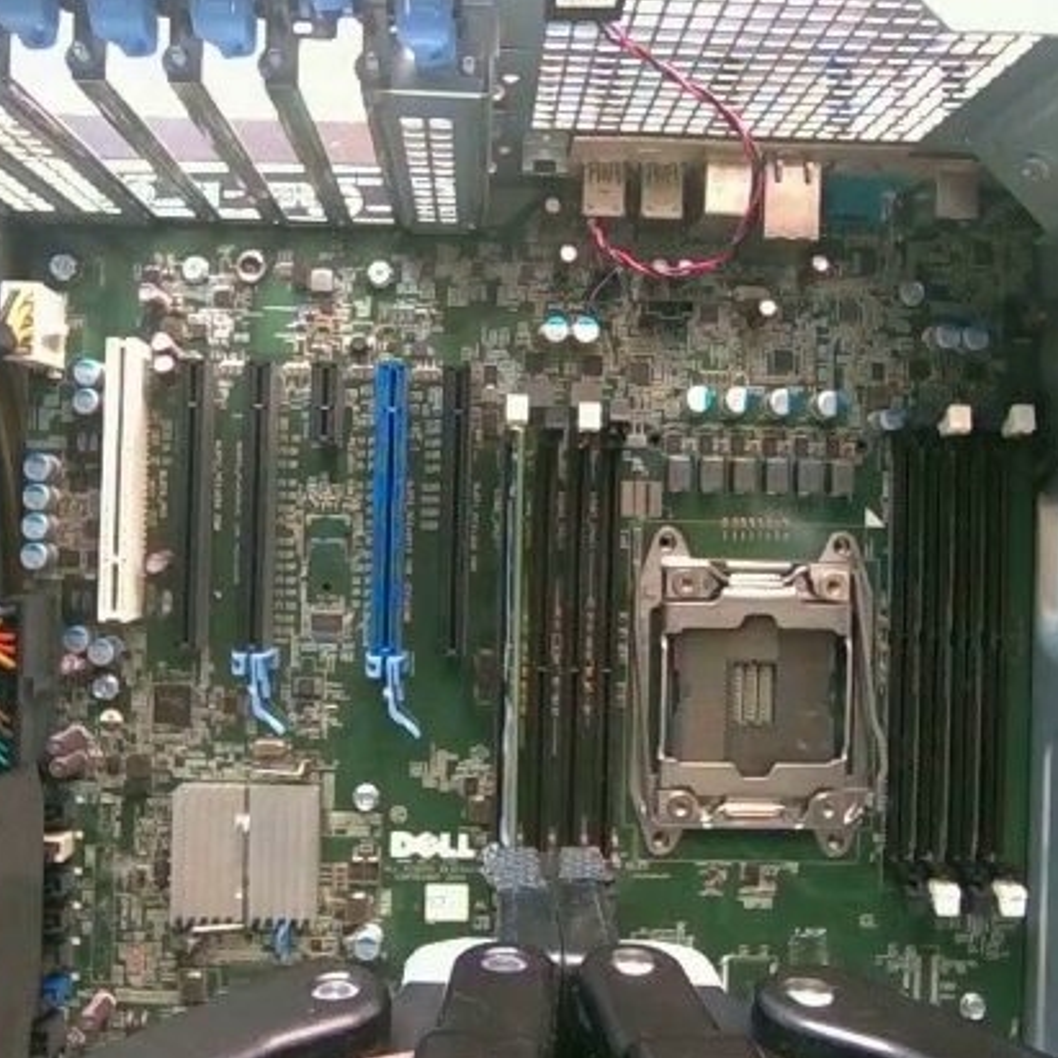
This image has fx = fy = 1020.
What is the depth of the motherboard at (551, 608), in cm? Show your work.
Physical span ≈ 30.8 cm
Opposite edges: (66, 614), (1027, 603)
Span in the image = sqrt((1027 - 66)^2 + (614 - 603)^2) = 961 px
Depth = focal length * physical span / span in the image = 1020 * 30.8 / 961 = 32.7 cm
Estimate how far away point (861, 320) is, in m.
0.328
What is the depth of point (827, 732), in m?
0.323
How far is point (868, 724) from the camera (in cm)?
32.4
